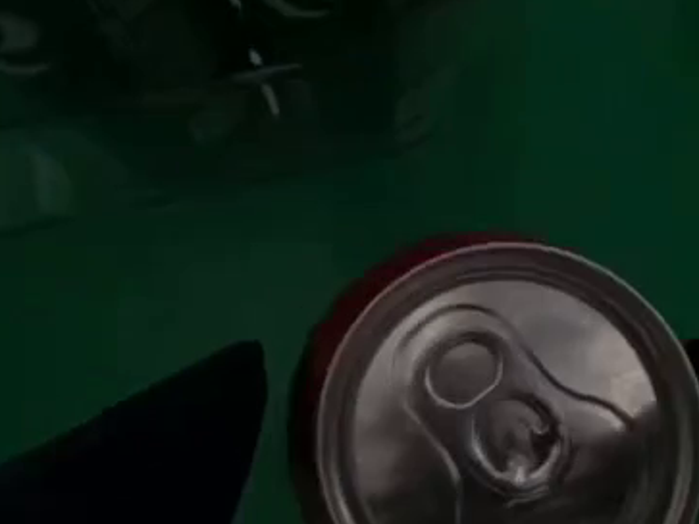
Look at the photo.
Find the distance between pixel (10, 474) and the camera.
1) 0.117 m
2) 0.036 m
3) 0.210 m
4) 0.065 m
4
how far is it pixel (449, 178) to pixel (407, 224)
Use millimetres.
23 mm
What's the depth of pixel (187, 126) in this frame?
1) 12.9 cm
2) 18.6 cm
2
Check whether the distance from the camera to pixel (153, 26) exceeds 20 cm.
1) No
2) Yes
1
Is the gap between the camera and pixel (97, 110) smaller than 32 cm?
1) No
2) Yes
2
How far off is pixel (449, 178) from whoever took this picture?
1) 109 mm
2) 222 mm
2
